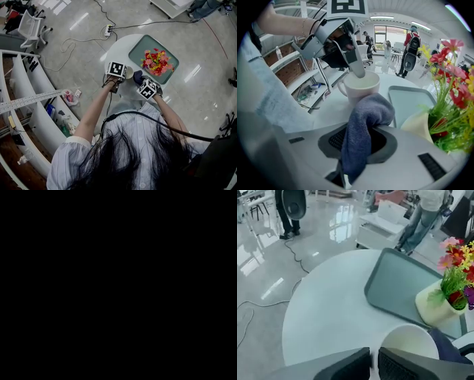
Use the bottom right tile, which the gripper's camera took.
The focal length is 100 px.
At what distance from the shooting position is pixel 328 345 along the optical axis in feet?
0.508

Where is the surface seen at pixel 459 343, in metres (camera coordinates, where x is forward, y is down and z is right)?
(0.090, 0.085, 0.156)

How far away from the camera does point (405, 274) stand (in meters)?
0.281

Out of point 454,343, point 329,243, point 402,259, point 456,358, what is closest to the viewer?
point 456,358

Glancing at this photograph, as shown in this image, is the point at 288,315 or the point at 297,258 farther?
the point at 297,258

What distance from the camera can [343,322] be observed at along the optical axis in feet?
0.598

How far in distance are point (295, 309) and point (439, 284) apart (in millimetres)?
291

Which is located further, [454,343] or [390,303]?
[390,303]

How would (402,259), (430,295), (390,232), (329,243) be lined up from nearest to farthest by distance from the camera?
(430,295)
(402,259)
(390,232)
(329,243)

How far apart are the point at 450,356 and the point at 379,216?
159.9cm

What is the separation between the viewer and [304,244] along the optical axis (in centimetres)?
137.3

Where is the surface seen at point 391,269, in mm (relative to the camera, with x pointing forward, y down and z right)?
(283, -48, 104)

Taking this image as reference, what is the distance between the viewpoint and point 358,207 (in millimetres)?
2721

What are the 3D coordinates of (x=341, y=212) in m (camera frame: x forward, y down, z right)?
(2.249, -1.729, -0.380)

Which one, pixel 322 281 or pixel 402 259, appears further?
pixel 402 259

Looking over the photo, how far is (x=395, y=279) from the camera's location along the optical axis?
0.260 m

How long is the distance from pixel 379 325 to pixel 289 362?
6.91 inches

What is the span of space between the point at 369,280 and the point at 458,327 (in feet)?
0.997

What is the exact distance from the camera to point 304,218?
187.4 cm

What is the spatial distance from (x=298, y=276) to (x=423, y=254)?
217.4 centimetres

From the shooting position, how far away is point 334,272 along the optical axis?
248 mm

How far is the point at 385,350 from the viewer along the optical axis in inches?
3.40

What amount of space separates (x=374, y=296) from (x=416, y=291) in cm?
12.9
